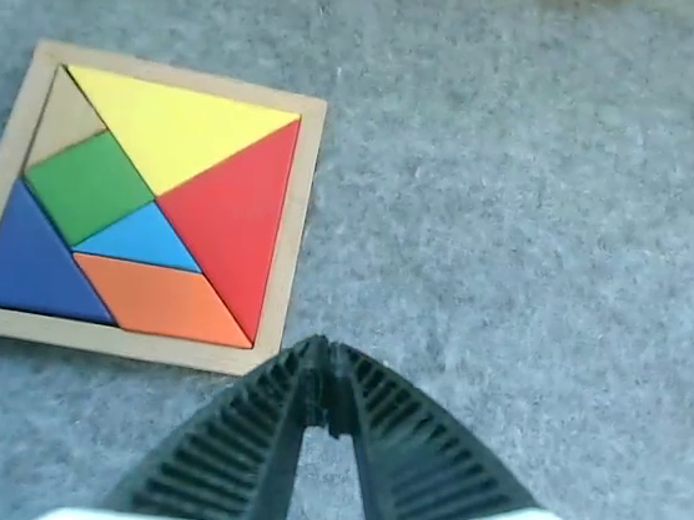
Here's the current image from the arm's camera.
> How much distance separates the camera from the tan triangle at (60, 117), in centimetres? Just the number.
22.7
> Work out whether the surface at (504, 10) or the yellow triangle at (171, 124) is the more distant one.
surface at (504, 10)
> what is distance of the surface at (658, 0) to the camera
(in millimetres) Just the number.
300
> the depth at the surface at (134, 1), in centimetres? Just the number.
25.4
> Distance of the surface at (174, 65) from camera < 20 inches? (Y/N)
Y
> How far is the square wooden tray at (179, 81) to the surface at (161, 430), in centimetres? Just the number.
13.9
